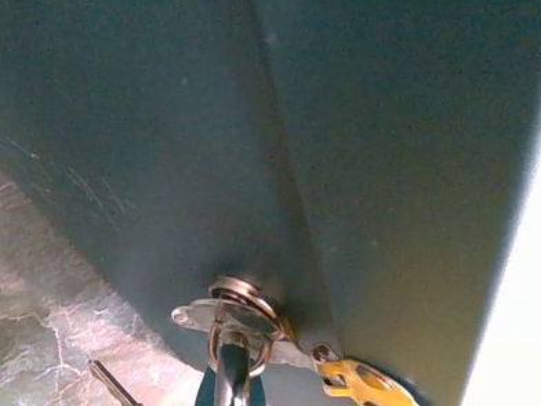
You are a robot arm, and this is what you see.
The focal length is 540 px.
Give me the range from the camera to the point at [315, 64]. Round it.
I'd estimate 4 centimetres.
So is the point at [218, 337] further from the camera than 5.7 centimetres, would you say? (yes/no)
yes
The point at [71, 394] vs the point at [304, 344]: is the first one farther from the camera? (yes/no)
yes
